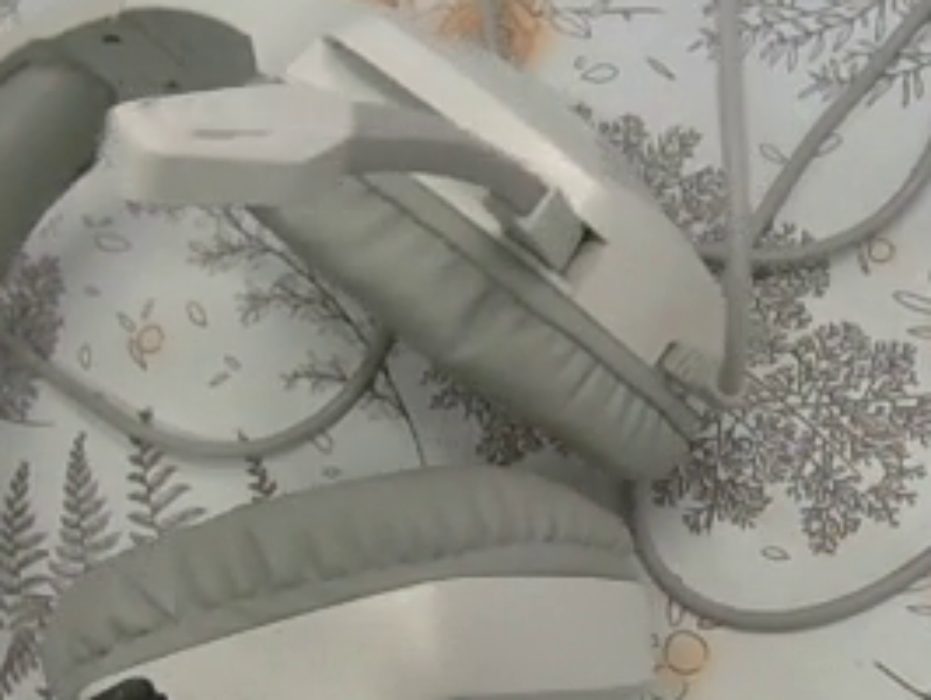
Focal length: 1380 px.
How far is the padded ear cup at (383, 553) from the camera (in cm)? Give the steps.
Physical span ≈ 9.5 cm
Edges: (49, 624), (600, 508)
Apparent span = sqrt((600 - 49)^2 + (624 - 508)^2) = 563 px
Depth = focal length * physical span / apparent span = 1380 * 9.5 / 563 = 23.3 cm
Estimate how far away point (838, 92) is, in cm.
31.7
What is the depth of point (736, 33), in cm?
32.7
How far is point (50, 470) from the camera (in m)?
0.354
